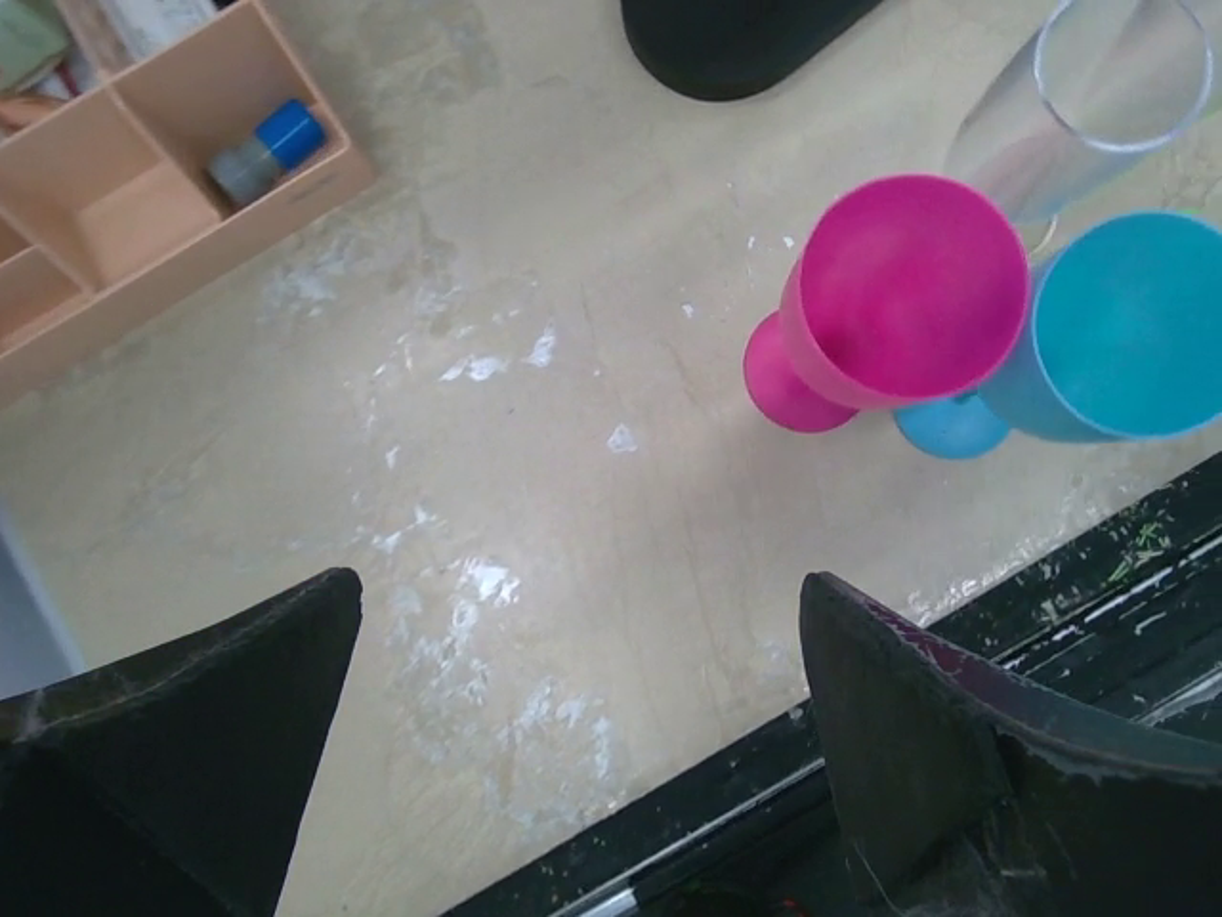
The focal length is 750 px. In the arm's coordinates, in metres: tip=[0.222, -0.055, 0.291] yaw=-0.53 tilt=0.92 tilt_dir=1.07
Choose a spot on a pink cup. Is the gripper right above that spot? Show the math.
Pink cup: pixel (902, 310)
Spot straight below the gripper: (621, 553)
Gap right in the image ≈ 0.133 m
Gap up in the image ≈ 0.114 m
Image right, in the arm's axes = (cos(yaw), sin(yaw)) = (cos(-0.53), sin(-0.53)) = (0.863, -0.506)
Image up, in the arm's axes = (-sin(yaw), cos(yaw)) = (0.506, 0.863)
Move = gap right × image right + gap up × image up = 0.133 × (0.863, -0.506) + 0.114 × (0.506, 0.863) = (0.172, 0.031) m
New position = tip + move = (0.222, -0.055) + (0.172, 0.031) = (0.394, -0.024) m
Distance to move = √(0.172² + 0.031²) = 0.175 m
Lined up (within 0.02 m)? 0.175 ≥ 0.02, so no
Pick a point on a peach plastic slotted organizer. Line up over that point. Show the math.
Peach plastic slotted organizer: pixel (117, 224)
Spot straight below the gripper: (621, 553)
Gap right in the image ≈ -0.286 m
Gap up in the image ≈ 0.186 m
Image right, in the arm's axes = (cos(yaw), sin(yaw)) = (cos(-0.53), sin(-0.53)) = (0.863, -0.506)
Image up, in the arm's axes = (-sin(yaw), cos(yaw)) = (0.506, 0.863)
Move = gap right × image right + gap up × image up = -0.286 × (0.863, -0.506) + 0.186 × (0.506, 0.863) = (-0.153, 0.305) m
New position = tip + move = (0.222, -0.055) + (-0.153, 0.305) = (0.069, 0.250) m
Distance to move = √((-0.153)² + 0.305²) = 0.341 m
Lined up before the move (within 0.02 m)? 0.341 ≥ 0.02, so no
